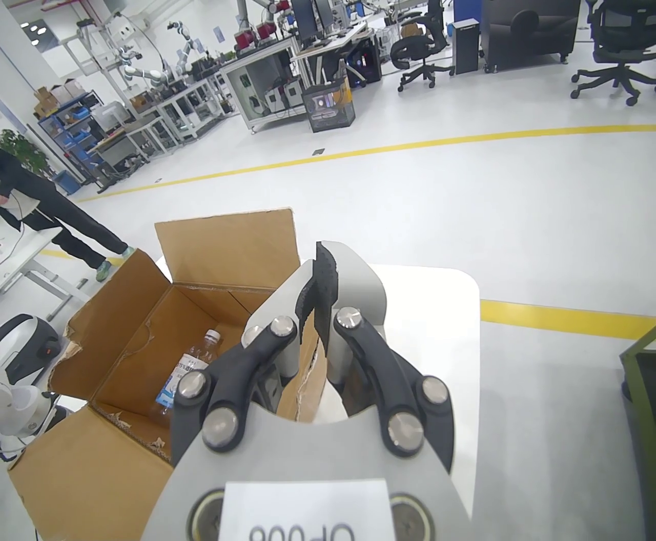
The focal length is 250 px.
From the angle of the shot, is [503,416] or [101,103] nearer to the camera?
[503,416]

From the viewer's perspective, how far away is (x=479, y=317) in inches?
16.04

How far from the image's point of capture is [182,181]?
311.0cm

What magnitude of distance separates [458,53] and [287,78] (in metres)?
2.051

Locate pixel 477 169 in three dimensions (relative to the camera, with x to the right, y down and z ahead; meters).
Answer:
(1.032, -0.606, 1.579)

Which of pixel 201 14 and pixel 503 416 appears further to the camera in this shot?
pixel 201 14

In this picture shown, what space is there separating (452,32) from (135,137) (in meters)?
4.971

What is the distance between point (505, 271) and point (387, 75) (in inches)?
142.40

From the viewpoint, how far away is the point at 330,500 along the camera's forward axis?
4.6 cm

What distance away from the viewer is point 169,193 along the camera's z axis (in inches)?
116.72

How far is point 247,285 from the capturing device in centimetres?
40.2

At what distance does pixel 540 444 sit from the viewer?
65.0 cm

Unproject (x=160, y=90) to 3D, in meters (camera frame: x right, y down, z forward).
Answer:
(-2.708, -2.881, 3.937)

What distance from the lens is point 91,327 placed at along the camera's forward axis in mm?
357

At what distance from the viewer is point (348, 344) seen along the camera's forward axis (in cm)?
7.7

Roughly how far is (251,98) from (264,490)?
4007 mm

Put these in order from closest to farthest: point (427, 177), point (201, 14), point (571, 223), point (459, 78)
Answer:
point (571, 223), point (427, 177), point (459, 78), point (201, 14)

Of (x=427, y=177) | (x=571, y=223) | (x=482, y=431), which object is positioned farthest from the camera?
(x=427, y=177)

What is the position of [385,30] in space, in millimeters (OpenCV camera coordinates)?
(924, -3346, 3350)

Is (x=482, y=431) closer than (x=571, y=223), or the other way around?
(x=482, y=431)

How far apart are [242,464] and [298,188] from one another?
2176 mm

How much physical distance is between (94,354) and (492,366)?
3.539 ft

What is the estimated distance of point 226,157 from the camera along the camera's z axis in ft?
10.492
